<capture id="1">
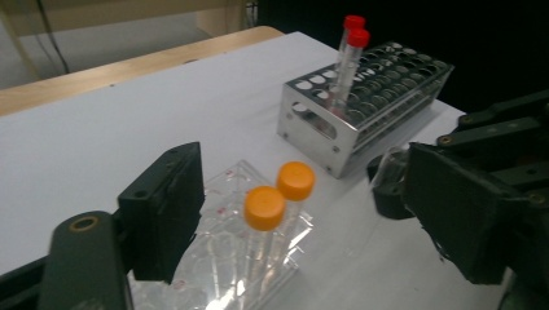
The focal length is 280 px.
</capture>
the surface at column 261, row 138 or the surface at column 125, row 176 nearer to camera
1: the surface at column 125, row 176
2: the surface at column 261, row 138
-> 1
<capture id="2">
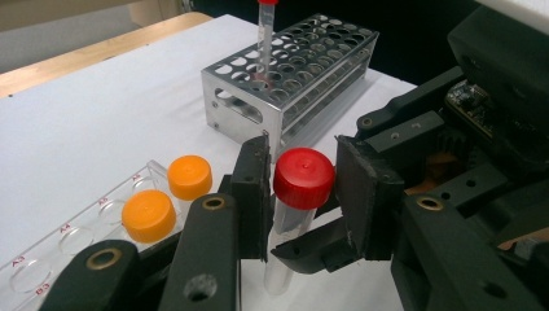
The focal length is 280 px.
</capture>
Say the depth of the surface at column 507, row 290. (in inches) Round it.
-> 2 inches
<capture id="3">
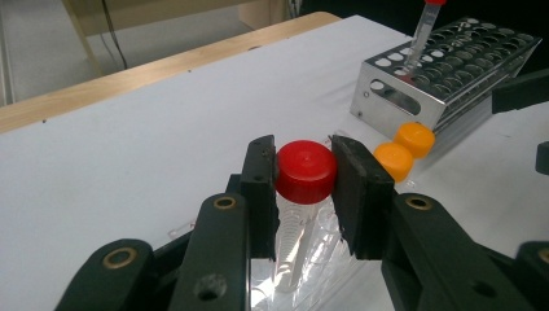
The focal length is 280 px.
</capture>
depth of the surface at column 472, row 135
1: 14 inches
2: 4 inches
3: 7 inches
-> 1
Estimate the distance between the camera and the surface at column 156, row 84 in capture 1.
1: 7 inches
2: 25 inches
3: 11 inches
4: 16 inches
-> 4
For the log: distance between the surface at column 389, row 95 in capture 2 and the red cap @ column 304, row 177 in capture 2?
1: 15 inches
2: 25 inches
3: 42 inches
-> 1
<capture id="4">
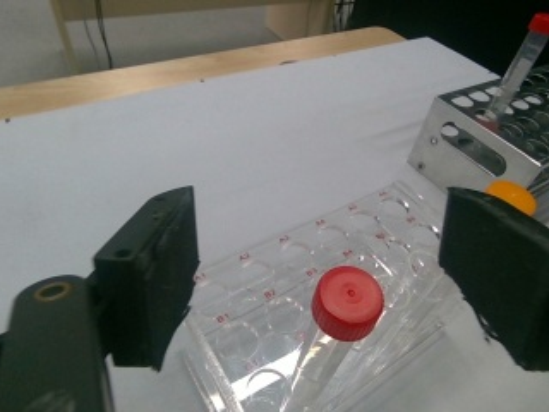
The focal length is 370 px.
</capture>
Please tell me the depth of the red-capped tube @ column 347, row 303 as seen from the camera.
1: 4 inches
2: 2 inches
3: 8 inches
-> 1
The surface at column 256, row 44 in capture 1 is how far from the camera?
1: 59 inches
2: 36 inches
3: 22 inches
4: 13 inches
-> 3
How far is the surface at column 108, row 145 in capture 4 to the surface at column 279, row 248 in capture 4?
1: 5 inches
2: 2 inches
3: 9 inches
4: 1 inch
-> 3
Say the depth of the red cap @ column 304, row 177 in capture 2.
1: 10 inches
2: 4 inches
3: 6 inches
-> 2
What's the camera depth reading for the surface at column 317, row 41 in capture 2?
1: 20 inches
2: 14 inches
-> 2
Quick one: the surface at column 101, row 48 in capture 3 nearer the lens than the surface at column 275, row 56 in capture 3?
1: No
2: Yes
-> 1
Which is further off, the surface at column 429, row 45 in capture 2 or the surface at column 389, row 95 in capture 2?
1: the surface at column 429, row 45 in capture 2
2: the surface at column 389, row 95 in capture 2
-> 1
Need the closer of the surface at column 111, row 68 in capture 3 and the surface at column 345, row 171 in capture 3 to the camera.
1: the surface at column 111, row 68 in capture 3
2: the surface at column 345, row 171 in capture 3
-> 2
